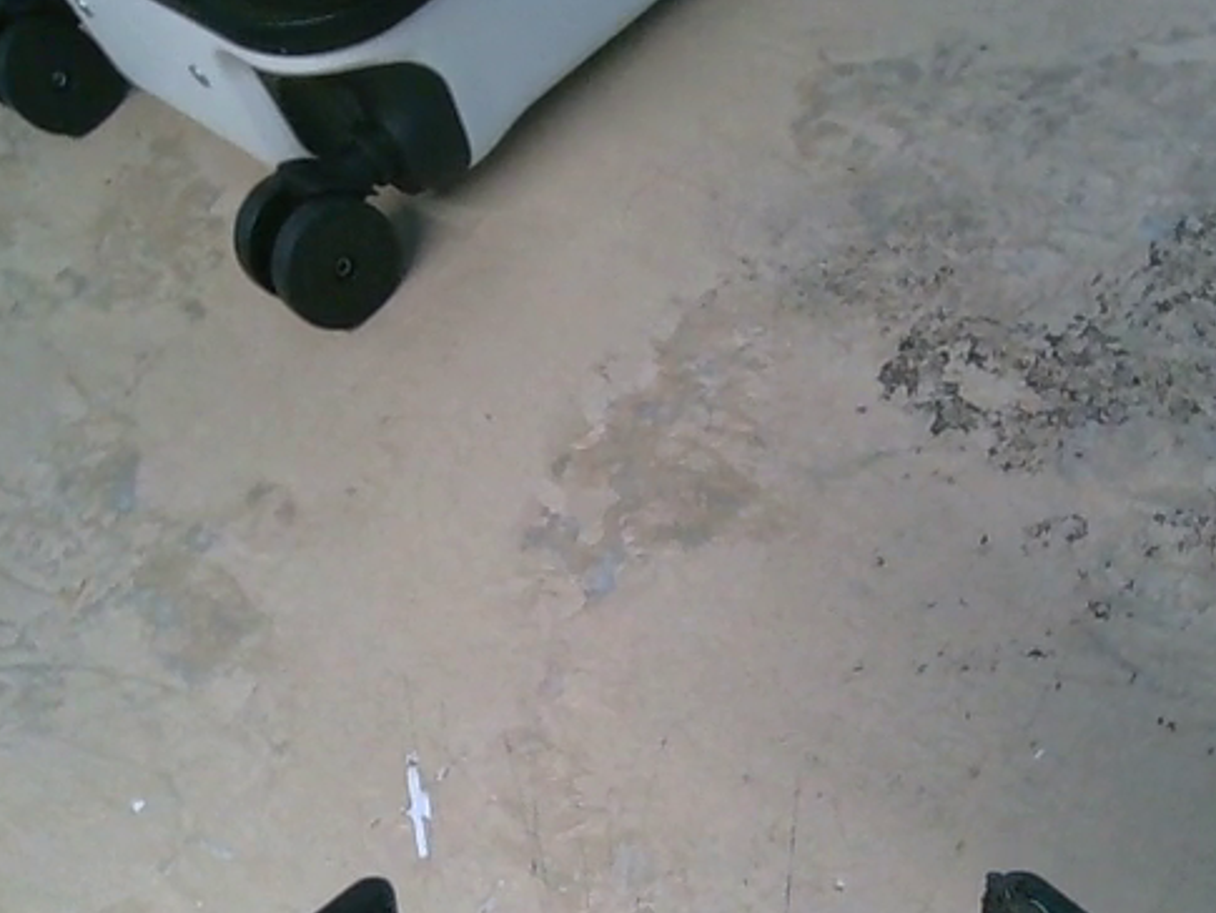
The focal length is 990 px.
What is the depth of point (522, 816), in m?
0.332
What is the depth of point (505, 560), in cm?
37.6
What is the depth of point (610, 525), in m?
0.374
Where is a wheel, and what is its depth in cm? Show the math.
Location: (334, 259)
Edge pixels: (288, 306), (381, 214)
Size in pixels = √((381 - 288)² + (306 - 214)²) = 131 px
Actual size ≈ 5.7 cm
Distance = focal length · actual size / size in pixels = 990 · 5.7 / 131 = 43.1 cm
